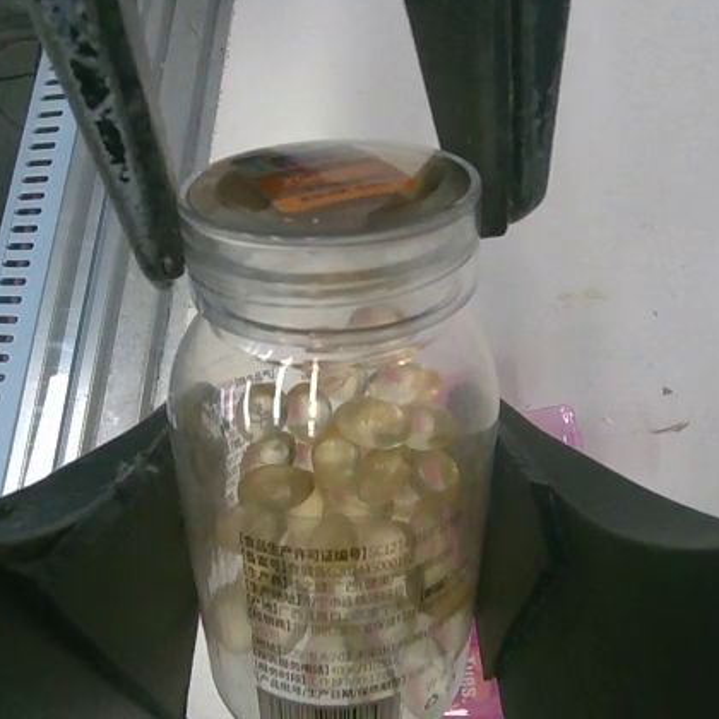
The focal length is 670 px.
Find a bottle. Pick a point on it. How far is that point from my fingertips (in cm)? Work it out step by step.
Where the fingertips would meet: at (338, 392), depth ≈ 14.9 cm
Bottle: at (332, 403), depth ≈ 8.4 cm
Forward = object depth - fingertip depth = 8.4 - 14.9 = -6.5 cm
Right of the fingertips ≈ 0.0 cm
Down from the fingertips ≈ -0.6 cm
Total distance = √(forward² + right² + down²) = √((-6.5)² + 0.0² + (-0.6)²) = 6.5 cm
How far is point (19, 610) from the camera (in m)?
0.056
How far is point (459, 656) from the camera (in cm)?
11.4
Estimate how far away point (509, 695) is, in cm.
9.9
